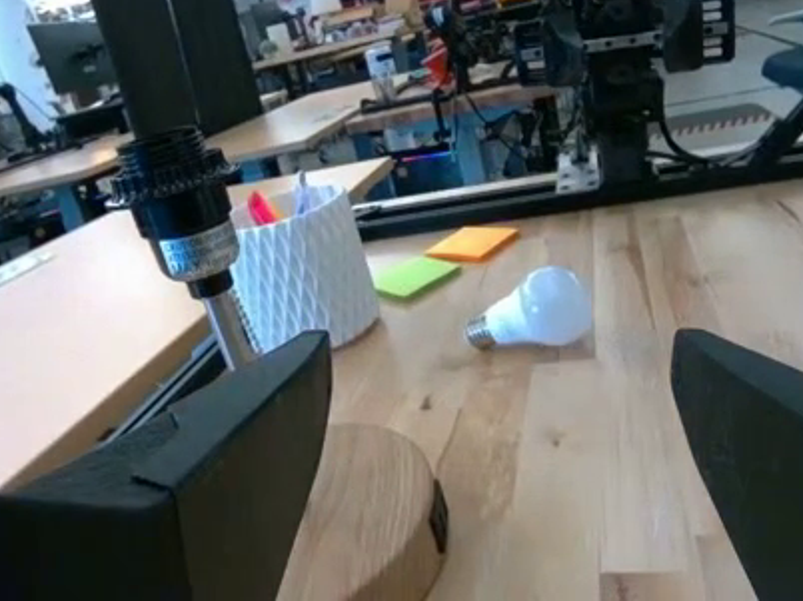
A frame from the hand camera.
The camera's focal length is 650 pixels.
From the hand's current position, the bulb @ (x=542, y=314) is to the right.
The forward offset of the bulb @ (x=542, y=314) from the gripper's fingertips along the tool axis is 31 centimetres.
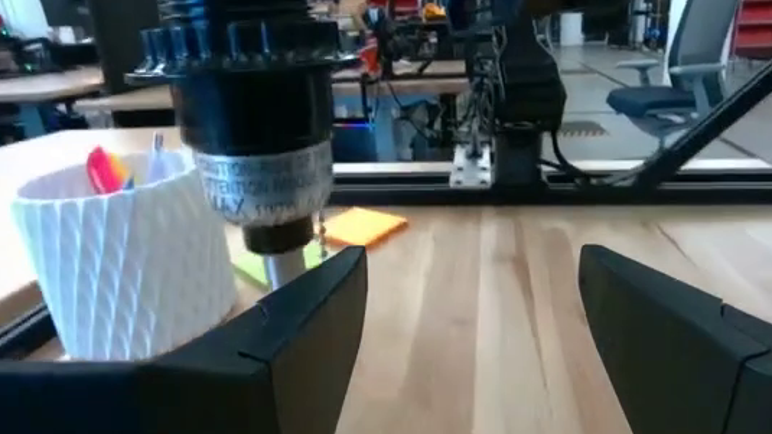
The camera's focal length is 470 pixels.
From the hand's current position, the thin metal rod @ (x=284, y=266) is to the left.
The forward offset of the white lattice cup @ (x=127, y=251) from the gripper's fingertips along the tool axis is 16 centimetres.
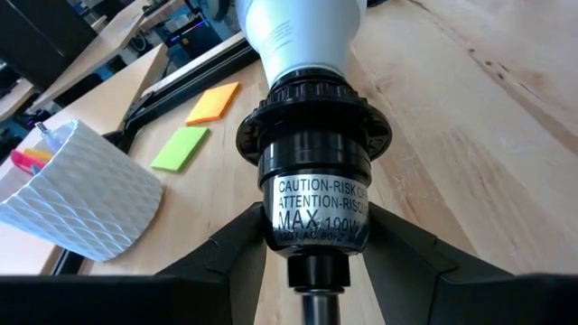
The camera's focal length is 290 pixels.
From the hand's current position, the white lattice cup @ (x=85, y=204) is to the left.
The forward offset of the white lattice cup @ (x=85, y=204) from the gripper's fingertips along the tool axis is 16 centimetres.
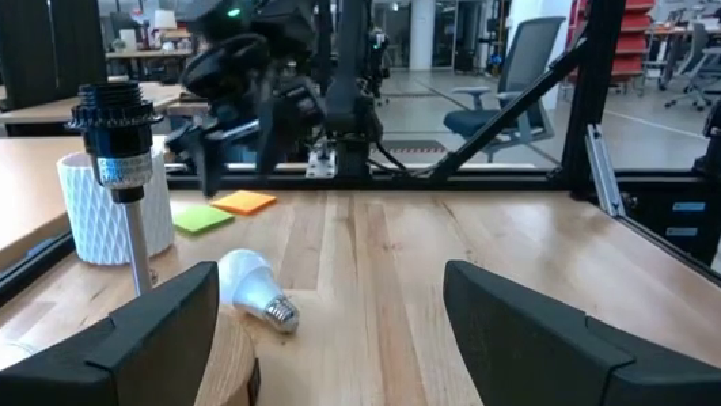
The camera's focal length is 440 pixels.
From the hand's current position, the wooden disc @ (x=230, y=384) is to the left.
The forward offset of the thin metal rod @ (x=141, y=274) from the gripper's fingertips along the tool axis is 16 centimetres.
